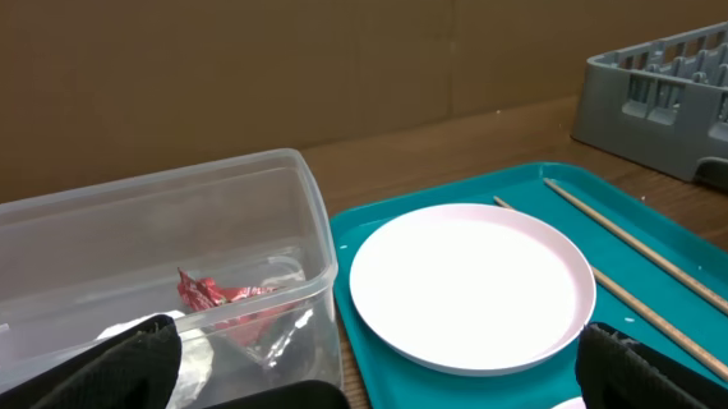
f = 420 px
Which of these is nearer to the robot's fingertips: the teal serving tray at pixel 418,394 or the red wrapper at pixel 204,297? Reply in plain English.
The teal serving tray is the nearer one.

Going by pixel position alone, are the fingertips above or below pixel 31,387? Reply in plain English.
In the picture, the fingertips are above pixel 31,387.

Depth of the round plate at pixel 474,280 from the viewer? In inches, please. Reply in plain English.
Estimated at 13.4 inches.

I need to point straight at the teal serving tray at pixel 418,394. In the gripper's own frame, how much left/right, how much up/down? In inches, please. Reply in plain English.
Move the gripper 1.0 inches right and 6.3 inches down.

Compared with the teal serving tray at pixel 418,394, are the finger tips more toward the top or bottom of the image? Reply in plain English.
The finger tips are nearer the top of the image than the teal serving tray at pixel 418,394.

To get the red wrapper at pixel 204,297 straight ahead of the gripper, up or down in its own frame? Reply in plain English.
In the end effector's frame, pointing straight at the red wrapper at pixel 204,297 requires the gripper to move down.

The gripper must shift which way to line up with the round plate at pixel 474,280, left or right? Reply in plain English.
Pretty sure it's right.

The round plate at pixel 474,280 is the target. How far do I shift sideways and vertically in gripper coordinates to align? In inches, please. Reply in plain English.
To line the gripper up with the round plate at pixel 474,280 in its own frame, it should move 3.1 inches right and 5.6 inches down.

